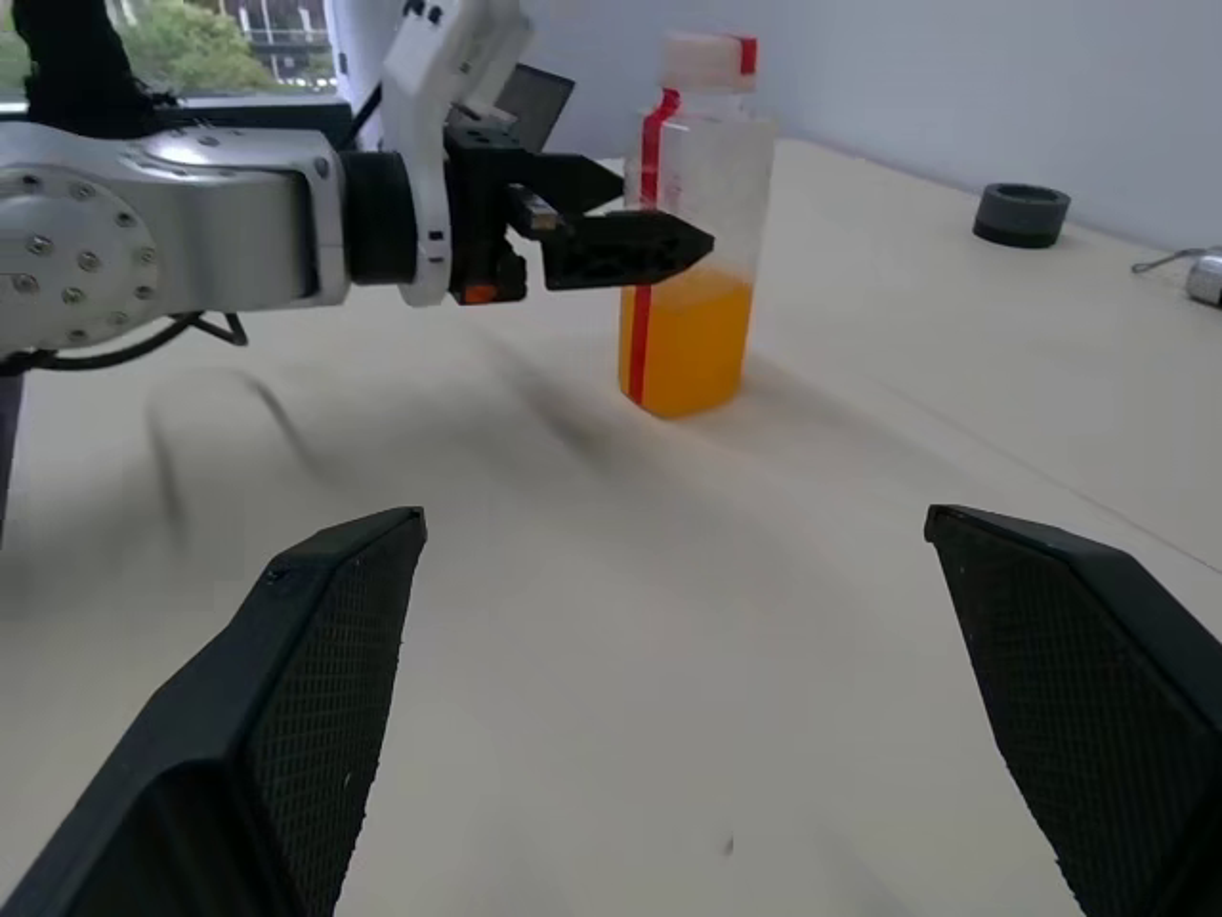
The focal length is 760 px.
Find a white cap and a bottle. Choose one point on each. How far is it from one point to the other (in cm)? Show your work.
White cap: pixel (697, 62), depth ≈ 29.6 cm
Bottle: pixel (697, 167), depth ≈ 31.0 cm
Offset in the image plane ≈ 3.7 cm
Depth offset = 31.0 - 29.6 = 1.4 cm
Total distance = √(offset in the image plane² + depth offset²) = √(3.7² + 1.4²) = 4.0 cm
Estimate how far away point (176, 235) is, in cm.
24.2
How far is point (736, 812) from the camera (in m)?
0.194
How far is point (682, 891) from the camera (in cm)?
17.7
